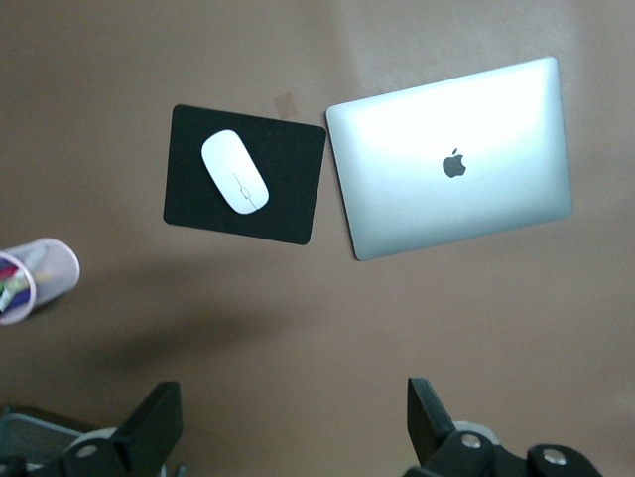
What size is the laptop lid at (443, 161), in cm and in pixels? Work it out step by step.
Actual size ≈ 30.2 cm
Edge pixels: (341, 183), (564, 136)
Size in pixels = √((564 − 341)² + (183 − 136)²) = 228 px
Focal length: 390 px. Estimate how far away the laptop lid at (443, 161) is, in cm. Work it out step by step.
Distance from the camera = focal length × actual size / size in pixels = 390 × 30.2 / 228 = 51.7 cm
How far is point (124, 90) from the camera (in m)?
0.50
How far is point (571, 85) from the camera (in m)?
0.50
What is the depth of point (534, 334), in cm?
56.2
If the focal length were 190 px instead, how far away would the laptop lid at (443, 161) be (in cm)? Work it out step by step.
Distance from the camera = focal length × actual size / size in pixels = 190 × 30.2 / 228 = 25.2 cm
